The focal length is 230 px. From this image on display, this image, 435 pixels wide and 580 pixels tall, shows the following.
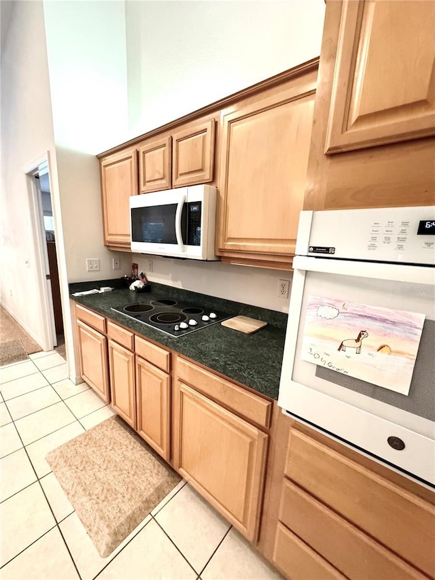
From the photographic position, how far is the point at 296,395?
78 cm

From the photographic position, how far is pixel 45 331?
9.45ft

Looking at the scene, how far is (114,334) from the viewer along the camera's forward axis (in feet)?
5.50

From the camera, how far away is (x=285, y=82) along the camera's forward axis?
3.42ft

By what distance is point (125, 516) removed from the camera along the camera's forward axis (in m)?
1.25

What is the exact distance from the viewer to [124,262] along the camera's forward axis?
2.50 m

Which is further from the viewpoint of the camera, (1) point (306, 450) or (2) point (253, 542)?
(2) point (253, 542)

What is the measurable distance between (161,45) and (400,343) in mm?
2711

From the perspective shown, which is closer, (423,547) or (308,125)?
(423,547)

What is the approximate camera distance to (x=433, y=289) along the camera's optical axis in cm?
53

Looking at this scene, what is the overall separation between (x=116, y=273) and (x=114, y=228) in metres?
0.51

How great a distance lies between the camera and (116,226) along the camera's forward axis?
2121mm

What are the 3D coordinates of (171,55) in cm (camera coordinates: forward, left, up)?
(188, 37, 189)

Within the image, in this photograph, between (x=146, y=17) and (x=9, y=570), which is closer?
(x=9, y=570)

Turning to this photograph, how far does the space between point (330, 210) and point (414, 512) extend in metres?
0.85

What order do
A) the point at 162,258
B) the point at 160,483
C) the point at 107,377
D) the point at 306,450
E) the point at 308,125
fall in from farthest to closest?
the point at 162,258
the point at 107,377
the point at 160,483
the point at 308,125
the point at 306,450

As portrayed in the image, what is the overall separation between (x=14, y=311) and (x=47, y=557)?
3893 millimetres

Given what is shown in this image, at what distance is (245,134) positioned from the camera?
1.20 m

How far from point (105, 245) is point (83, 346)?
0.98m

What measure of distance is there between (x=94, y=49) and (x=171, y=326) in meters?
2.47

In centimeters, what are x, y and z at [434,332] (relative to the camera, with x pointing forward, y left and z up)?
(54, -51, -10)

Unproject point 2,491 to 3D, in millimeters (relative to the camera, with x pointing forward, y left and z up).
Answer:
(1361, 1257, -1175)

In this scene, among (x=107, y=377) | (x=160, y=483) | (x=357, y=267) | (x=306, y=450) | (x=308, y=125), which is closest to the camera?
(x=357, y=267)
